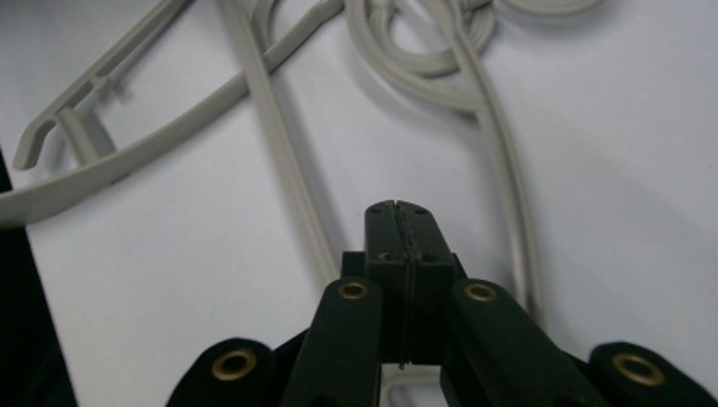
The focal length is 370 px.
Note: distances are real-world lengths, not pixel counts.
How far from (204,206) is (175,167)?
0.03 meters

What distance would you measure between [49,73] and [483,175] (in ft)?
0.88

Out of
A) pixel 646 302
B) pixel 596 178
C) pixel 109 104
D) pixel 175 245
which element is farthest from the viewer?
pixel 109 104

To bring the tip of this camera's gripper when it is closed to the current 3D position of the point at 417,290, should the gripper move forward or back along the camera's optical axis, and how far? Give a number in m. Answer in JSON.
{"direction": "back", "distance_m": 0.037}

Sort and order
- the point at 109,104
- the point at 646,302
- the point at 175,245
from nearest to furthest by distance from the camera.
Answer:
the point at 646,302 < the point at 175,245 < the point at 109,104

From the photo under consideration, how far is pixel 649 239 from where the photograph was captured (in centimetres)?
13.9

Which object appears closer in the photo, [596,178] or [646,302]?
[646,302]

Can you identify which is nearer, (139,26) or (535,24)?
(535,24)

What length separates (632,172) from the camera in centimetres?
14.9

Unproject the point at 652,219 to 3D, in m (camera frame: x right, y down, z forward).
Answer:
(0.114, 0.006, 0.141)

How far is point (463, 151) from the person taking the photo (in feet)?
0.54

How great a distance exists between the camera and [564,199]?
150mm

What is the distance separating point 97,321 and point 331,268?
108 millimetres

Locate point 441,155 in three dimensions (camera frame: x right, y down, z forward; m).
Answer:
(0.037, -0.022, 0.166)

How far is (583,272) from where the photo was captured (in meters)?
0.14

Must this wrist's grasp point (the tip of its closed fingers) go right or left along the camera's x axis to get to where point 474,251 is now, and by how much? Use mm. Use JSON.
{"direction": "right", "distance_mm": 38}

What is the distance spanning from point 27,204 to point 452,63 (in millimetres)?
218

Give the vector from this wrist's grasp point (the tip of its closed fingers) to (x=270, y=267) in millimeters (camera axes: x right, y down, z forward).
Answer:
(-47, 21, 47)

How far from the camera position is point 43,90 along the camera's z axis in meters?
0.23

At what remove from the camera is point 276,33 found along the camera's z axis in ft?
0.69

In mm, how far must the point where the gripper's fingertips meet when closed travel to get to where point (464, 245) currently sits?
51

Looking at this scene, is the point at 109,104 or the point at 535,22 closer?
the point at 535,22

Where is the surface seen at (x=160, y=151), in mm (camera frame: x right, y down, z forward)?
(-101, -26, 187)

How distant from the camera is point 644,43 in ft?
0.56

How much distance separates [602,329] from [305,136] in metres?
0.15

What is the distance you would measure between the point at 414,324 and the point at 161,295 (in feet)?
0.43

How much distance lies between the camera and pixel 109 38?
0.23m
